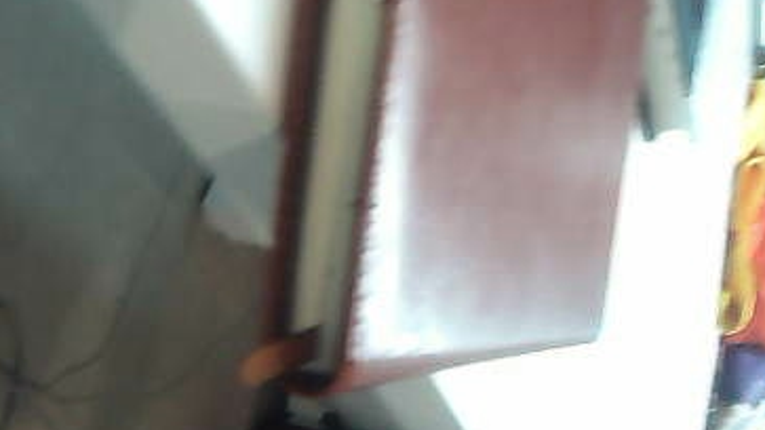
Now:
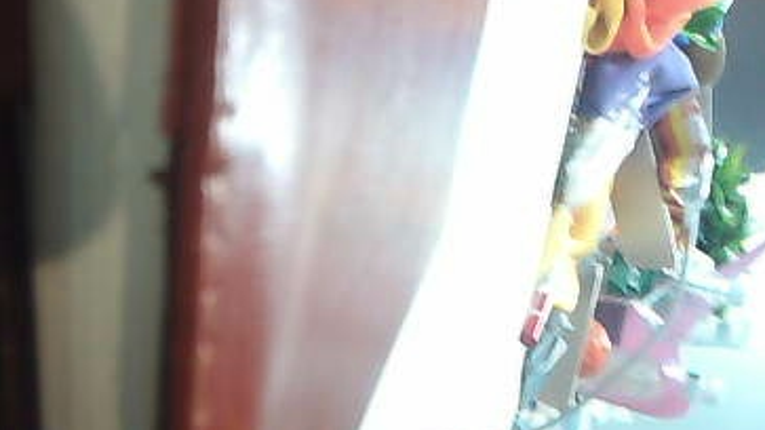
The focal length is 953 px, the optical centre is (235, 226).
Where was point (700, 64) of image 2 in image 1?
out of view
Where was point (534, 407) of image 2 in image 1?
out of view
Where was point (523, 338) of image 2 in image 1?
out of view
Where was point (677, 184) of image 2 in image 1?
out of view
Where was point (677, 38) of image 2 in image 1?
out of view
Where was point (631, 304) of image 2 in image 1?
out of view
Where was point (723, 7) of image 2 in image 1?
out of view
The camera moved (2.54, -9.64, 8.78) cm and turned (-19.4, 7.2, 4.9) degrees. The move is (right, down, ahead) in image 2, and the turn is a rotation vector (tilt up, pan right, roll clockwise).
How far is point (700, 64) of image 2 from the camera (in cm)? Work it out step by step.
In image 1: out of view, so can't triangulate
Estimated depth ~ 101.6 cm
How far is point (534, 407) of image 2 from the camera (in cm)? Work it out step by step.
In image 1: out of view, so can't triangulate
Estimated depth ~ 108.5 cm
